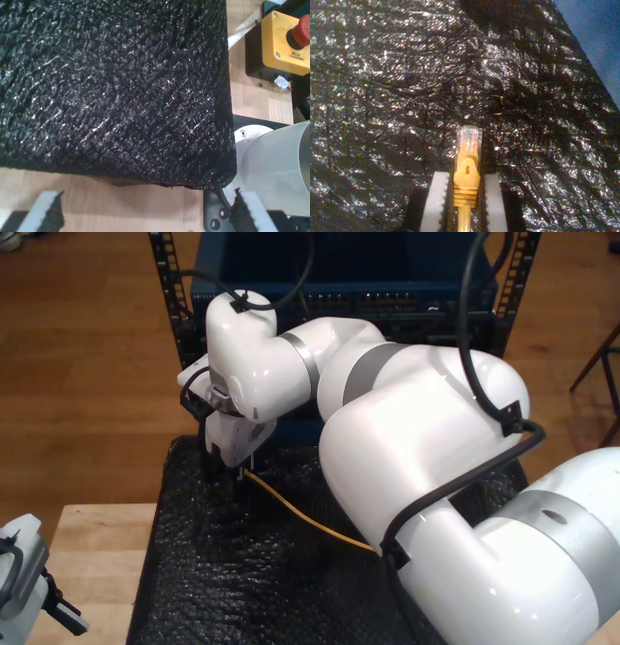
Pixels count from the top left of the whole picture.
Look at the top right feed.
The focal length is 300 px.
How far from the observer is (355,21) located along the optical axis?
135 millimetres

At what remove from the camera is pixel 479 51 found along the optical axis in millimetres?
139

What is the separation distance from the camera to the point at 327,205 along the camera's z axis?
0.509ft

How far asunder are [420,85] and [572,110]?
2.95 inches

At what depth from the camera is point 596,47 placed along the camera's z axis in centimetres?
14.4

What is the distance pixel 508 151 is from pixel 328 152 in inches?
3.48

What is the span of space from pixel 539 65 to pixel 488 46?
26 mm

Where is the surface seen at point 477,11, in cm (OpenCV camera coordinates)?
(0.6, -4.7, 13.5)

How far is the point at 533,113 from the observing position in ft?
0.48

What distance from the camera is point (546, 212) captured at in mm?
159

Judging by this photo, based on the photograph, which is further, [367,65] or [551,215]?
[551,215]

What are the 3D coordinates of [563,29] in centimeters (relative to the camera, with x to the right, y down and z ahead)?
(4.6, -4.0, 13.8)

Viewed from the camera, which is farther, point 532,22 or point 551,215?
point 551,215

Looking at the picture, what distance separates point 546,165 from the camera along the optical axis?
0.15 metres

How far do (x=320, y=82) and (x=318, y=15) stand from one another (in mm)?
29

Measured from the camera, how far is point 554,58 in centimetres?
14.1

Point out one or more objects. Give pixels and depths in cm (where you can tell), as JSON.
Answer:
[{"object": "black bubble mat", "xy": [382, 96], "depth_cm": 14.2}, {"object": "cable", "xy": [467, 177]}, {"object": "clear plug", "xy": [469, 140]}]
